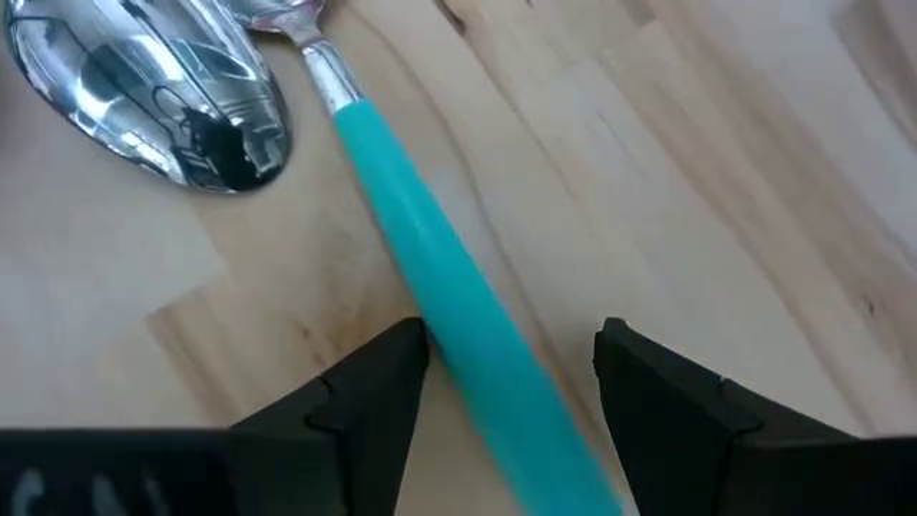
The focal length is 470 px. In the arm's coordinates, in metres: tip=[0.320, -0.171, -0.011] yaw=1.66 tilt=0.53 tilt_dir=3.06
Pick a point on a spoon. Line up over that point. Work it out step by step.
Spoon: pixel (148, 69)
Spot straight below the gripper: (508, 340)
Offset right in the image ≈ -0.076 m
Offset up in the image ≈ 0.054 m
Image right, in the arm's axes = (cos(yaw), sin(yaw)) = (cos(1.66), sin(1.66)) = (-0.089, 0.996)
Image up, in the arm's axes = (-sin(yaw), cos(yaw)) = (-0.996, -0.089)
Move = offset right · image right + offset up · image up = -0.076 · (-0.089, 0.996) + 0.054 · (-0.996, -0.089) = (-0.047, -0.081) m
New position = tip + move = (0.320, -0.171) + (-0.047, -0.081) = (0.273, -0.252) m
Length of the move = √((-0.047)² + (-0.081)²) = 0.094 m
Lined up to begin with (within 0.02 m)? 0.094 ≥ 0.02, so no
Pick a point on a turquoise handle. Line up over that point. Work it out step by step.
Turquoise handle: pixel (520, 414)
Spot straight below the gripper: (508, 340)
Offset right in the image ≈ 0.001 m
Offset up in the image ≈ -0.014 m
Image right, in the arm's axes = (cos(yaw), sin(yaw)) = (cos(1.66), sin(1.66)) = (-0.089, 0.996)
Image up, in the arm's axes = (-sin(yaw), cos(yaw)) = (-0.996, -0.089)
Move = offset right · image right + offset up · image up = 0.001 · (-0.089, 0.996) + (-0.014) · (-0.996, -0.089) = (0.014, 0.002) m
New position = tip + move = (0.320, -0.171) + (0.014, 0.002) = (0.334, -0.169) m
Length of the move = √(0.014² + 0.002²) = 0.014 m
Lined up to begin with (within 0.02 m)? 0.014 < 0.02, so yes
